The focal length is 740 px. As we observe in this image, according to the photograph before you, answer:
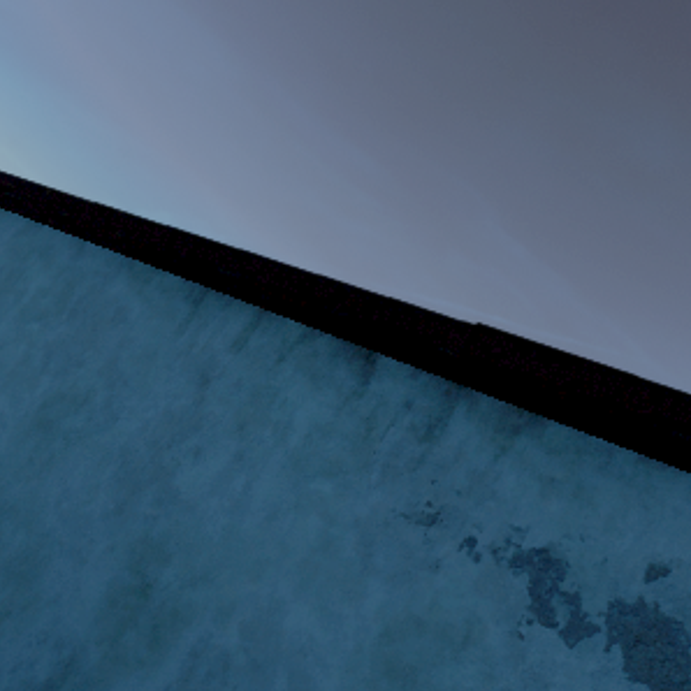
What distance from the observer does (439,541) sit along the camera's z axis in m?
2.99

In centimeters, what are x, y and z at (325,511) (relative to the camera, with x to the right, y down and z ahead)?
(-9, 71, 326)

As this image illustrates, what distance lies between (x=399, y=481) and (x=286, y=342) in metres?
1.03

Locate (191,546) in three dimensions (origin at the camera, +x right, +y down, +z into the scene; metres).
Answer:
(-0.71, 0.91, 3.43)

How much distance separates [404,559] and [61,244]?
3.44m

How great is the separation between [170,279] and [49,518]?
1499 millimetres

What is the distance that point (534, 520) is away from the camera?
2894mm

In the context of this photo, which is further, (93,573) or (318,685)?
(93,573)

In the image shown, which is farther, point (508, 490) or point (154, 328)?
point (154, 328)

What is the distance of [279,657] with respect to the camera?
9.86 feet

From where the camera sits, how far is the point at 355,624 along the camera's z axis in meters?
2.96

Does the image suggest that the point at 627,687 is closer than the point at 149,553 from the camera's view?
Yes

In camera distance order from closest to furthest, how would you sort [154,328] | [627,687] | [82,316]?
1. [627,687]
2. [154,328]
3. [82,316]

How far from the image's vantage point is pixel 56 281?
4.91m

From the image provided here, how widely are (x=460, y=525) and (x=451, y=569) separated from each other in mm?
174

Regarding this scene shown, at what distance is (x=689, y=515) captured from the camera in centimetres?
269

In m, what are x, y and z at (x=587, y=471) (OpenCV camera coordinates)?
(0.93, 0.48, 2.91)

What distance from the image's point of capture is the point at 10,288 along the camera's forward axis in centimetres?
508

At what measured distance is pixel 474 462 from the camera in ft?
10.2

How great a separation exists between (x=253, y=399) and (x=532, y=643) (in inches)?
67.2

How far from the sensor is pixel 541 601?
274cm

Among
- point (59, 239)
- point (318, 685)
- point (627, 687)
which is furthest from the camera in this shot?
point (59, 239)

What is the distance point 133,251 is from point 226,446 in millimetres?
1673
